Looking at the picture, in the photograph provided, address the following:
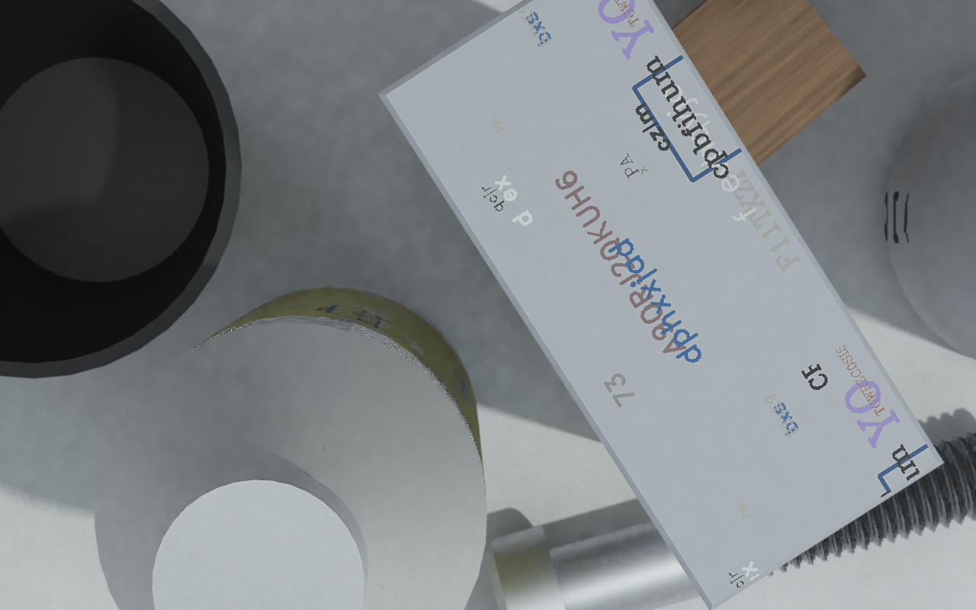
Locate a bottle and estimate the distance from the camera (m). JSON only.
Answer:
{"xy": [300, 466], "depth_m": 0.303}

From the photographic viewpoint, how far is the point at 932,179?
1.371 feet

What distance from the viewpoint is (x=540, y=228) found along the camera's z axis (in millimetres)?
283

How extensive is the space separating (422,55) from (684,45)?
0.072 meters

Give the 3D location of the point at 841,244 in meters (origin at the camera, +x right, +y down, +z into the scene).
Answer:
(0.083, -0.014, 0.466)

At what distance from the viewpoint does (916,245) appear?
43.0 centimetres

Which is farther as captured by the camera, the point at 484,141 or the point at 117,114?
the point at 117,114

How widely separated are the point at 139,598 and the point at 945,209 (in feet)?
0.596

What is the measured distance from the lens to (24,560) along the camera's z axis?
46.7cm

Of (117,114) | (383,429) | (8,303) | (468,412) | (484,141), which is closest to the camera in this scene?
(484,141)

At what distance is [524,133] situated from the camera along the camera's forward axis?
0.282 metres

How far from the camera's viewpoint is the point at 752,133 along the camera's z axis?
418 mm

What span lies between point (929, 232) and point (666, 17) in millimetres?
85

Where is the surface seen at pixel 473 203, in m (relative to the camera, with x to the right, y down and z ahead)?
(-0.002, -0.014, 0.282)

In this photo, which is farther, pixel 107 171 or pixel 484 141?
pixel 107 171

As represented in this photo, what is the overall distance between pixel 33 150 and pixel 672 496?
8.86 inches

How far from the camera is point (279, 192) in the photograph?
463 mm

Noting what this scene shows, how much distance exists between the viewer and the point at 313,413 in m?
0.315
